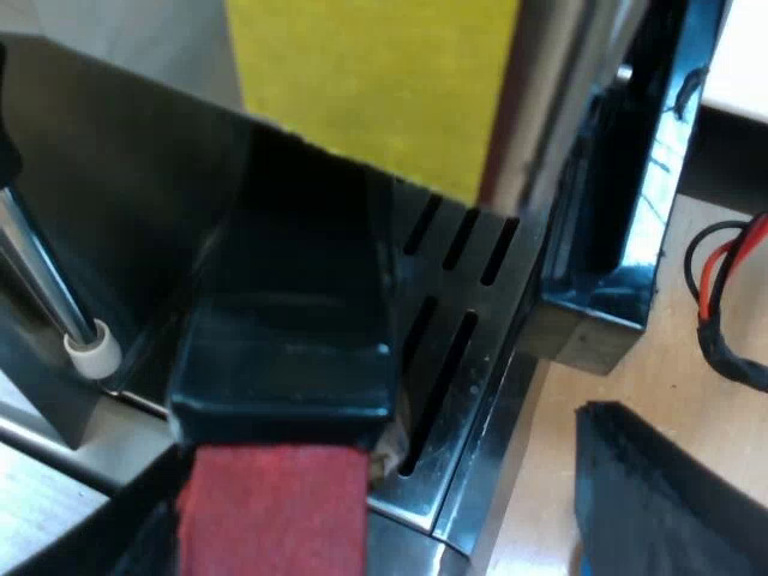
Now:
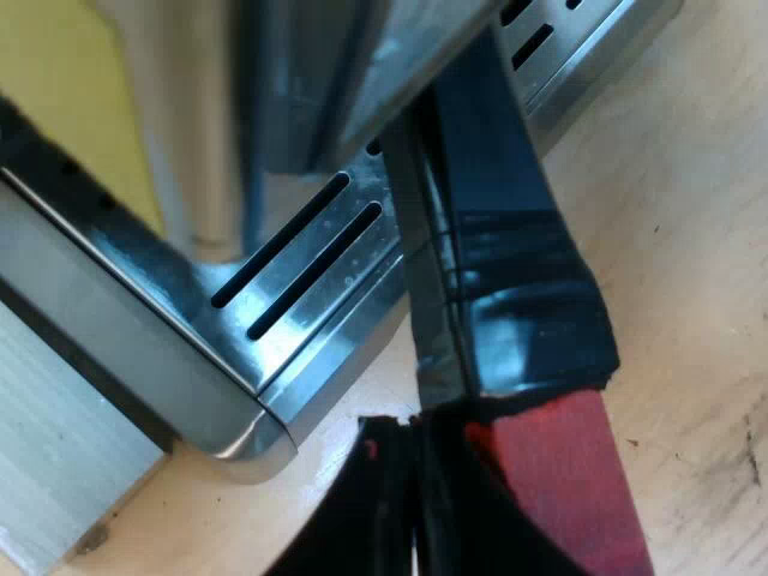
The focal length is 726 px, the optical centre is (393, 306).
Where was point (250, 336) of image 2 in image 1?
[402, 472]
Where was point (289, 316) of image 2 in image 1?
[432, 442]
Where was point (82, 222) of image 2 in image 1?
hidden
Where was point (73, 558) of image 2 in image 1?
out of view
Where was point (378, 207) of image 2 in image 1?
[474, 314]
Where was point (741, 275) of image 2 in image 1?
out of view
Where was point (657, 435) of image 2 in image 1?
out of view
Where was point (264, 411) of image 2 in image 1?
[443, 545]
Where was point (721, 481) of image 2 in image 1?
out of view
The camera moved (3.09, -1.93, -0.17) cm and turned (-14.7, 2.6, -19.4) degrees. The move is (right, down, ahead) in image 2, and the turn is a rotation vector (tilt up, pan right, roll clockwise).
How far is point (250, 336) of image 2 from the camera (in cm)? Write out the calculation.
In image 1: (402, 472)
Lens distortion: small
Without the rotation = (402, 472) rotated by (14.7, -2.6, 19.4) degrees = (346, 275)
Parallax in x = 346 − 250 = 96 px
Pixels from centre = 346 − 393 = -47 px
Depth = (focal length × move right − pixels from centre × move ahead) ÷ parallax = (726 × 3.09 − (-47) × (-0.17)) ÷ 96 = (2243.34 − 7.99) ÷ 96 = 2235.35 ÷ 96 = 23.3 cm
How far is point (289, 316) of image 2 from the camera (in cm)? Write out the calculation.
In image 1: (432, 442)
Lens distortion: small
Without the rotation = (432, 442) rotated by (14.7, -2.6, 19.4) degrees = (384, 257)
Parallax in x = 384 − 289 = 95 px
Pixels from centre = 384 − 393 = -9 px
Depth = (focal length × move right − pixels from centre × move ahead) ÷ parallax = (726 × 3.09 − (-9) × (-0.17)) ÷ 95 = (2243.34 − 1.53) ÷ 95 = 2241.81 ÷ 95 = 23.6 cm
